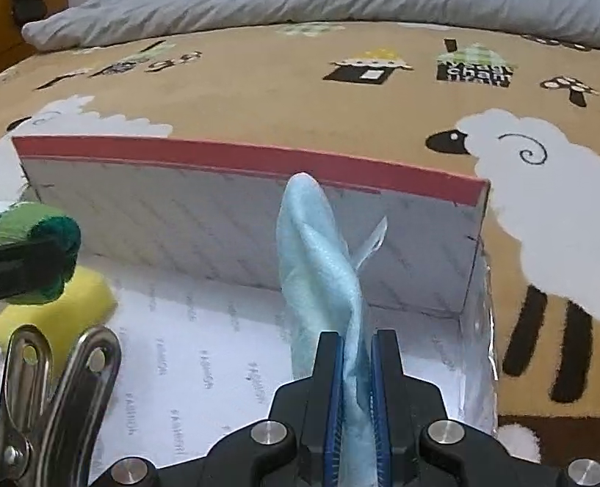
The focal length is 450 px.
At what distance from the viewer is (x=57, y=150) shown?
0.764 feet

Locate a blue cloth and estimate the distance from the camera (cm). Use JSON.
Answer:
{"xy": [319, 265], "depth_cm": 14.0}

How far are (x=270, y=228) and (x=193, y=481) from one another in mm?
151

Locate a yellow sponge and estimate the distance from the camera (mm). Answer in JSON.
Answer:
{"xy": [59, 312], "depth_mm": 216}

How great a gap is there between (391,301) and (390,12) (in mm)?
723

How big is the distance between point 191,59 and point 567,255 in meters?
0.618

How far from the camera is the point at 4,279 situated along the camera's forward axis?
0.451 feet

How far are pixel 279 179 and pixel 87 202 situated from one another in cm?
13.8

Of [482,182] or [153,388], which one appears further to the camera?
[153,388]

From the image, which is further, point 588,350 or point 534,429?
point 588,350

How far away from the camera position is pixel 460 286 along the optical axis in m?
0.197

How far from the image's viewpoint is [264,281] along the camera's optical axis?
245 millimetres

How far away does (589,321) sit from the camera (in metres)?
0.200

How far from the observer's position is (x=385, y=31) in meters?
0.713

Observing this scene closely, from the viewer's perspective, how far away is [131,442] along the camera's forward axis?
18.1 centimetres

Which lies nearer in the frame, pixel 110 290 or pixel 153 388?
pixel 153 388

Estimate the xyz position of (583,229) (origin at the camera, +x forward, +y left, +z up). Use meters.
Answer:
(0.258, -0.187, 0.008)

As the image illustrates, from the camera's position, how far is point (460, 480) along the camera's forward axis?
0.067 m

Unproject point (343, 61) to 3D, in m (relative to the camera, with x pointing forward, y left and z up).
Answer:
(0.583, -0.055, 0.250)
